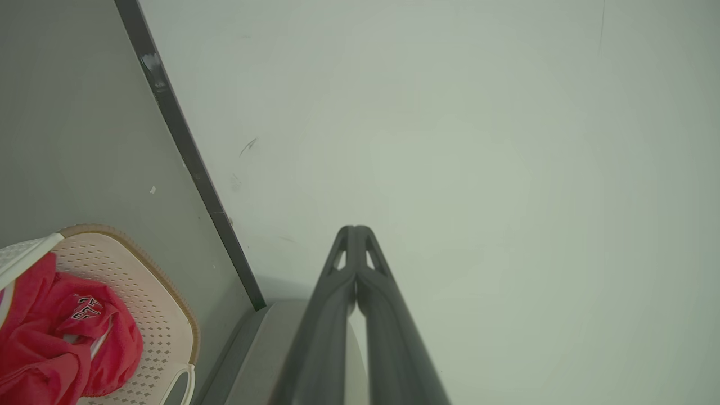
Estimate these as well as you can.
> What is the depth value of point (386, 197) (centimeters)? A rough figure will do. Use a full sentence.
The estimated depth of point (386, 197) from the camera is 63 cm.
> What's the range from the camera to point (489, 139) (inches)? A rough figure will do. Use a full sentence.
Along the camera's viewing axis, point (489, 139) is 21 in out.
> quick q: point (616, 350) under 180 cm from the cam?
Yes.
